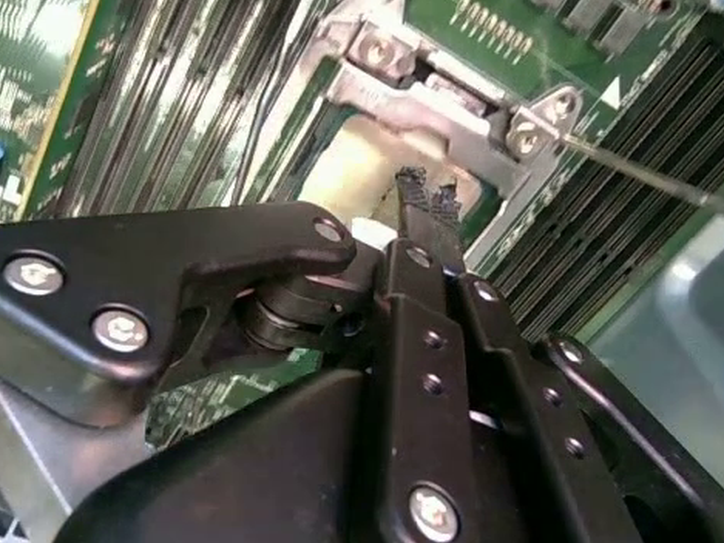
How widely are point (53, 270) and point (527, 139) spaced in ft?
0.407

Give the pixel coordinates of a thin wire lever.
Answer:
[676,190]

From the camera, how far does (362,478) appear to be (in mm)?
69

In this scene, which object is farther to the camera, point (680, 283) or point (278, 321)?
point (680, 283)

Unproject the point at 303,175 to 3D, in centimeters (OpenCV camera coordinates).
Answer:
(-1.6, -2.6, 16.4)

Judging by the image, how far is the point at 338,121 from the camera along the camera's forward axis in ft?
0.510

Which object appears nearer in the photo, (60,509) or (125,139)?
(60,509)

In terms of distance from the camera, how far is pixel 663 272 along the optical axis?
0.628 ft

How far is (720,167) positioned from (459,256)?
0.293 ft

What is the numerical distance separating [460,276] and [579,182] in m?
0.064

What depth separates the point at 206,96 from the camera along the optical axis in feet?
0.504

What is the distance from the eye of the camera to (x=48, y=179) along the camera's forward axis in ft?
0.467

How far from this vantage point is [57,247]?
7.6 cm

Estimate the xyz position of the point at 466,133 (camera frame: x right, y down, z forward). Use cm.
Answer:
(2.7, -3.5, 15.7)

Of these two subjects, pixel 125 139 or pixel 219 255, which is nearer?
pixel 219 255

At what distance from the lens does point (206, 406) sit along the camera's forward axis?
0.218 metres

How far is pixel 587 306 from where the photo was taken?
196mm

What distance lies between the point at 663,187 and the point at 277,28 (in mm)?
115
